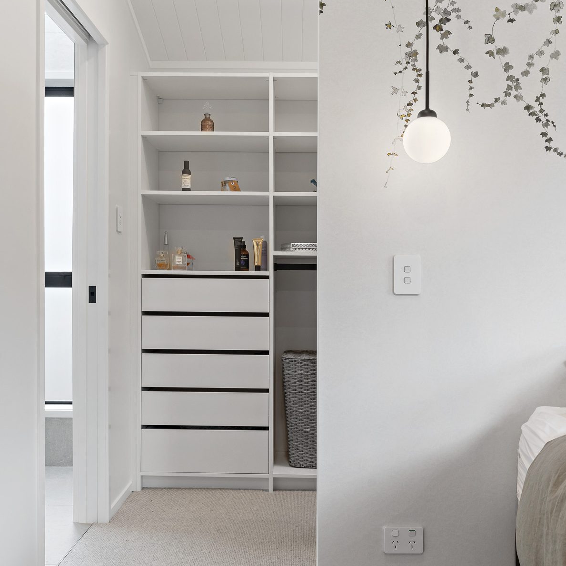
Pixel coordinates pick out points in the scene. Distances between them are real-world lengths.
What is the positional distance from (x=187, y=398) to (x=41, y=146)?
142cm

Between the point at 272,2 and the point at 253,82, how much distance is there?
15.5 inches

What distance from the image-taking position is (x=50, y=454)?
116 inches

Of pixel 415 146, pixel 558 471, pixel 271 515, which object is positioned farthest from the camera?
pixel 271 515

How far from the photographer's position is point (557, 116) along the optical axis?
4.88 ft

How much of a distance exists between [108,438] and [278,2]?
2273mm

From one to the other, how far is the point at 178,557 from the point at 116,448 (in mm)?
617

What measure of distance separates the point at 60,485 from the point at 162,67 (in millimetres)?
2344

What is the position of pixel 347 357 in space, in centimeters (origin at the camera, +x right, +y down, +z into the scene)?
(19, 22, 150)

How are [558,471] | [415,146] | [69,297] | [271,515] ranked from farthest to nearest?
[69,297] > [271,515] > [415,146] > [558,471]

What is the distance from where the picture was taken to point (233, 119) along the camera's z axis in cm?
306

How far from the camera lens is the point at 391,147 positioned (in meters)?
1.49

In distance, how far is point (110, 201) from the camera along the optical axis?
7.64ft

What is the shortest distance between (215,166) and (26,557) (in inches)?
84.8

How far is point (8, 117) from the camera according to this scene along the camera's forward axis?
1.51m

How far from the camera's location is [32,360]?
1.64m

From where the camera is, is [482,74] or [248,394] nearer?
[482,74]

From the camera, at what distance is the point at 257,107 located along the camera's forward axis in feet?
10.0

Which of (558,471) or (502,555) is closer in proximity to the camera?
(558,471)

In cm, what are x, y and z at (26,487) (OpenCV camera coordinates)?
(-79, 63, 158)

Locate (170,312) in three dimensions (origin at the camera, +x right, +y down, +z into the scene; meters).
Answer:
(-0.58, 0.15, 2.68)

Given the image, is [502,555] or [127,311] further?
[127,311]

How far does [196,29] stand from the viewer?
2830 mm
